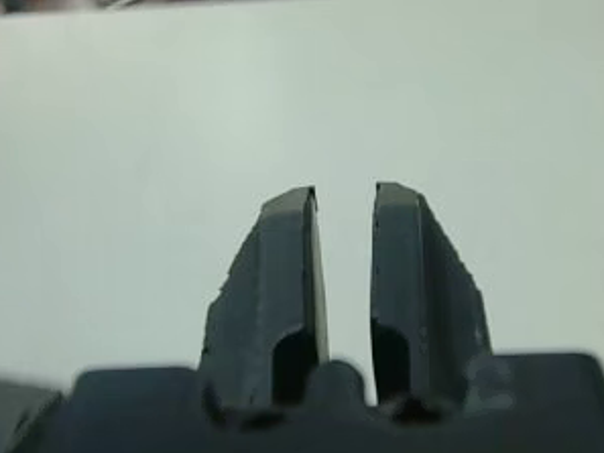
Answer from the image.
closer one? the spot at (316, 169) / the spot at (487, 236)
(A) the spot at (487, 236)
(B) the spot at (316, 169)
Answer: (A)
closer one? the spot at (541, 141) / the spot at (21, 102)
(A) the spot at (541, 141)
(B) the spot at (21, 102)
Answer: (A)
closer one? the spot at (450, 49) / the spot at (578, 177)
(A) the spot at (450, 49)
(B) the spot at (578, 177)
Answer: (B)
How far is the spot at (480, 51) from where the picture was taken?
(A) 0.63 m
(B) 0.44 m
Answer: (B)
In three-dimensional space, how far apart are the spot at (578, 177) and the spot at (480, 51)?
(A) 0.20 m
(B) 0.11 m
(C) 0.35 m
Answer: (A)
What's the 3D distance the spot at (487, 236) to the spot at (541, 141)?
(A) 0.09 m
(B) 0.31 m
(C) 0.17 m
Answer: (A)
